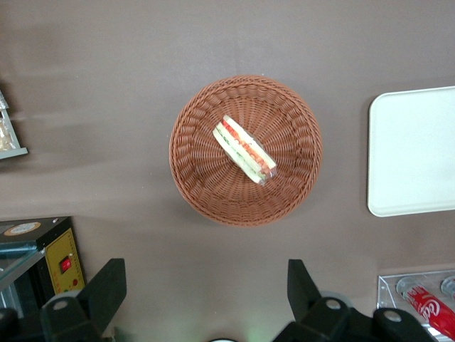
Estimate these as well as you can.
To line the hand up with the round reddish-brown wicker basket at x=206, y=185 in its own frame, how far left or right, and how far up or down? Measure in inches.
Left: 1.4 inches, down: 1.6 inches
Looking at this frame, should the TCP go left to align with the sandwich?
No
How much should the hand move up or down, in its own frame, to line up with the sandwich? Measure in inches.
Up: 1.6 inches
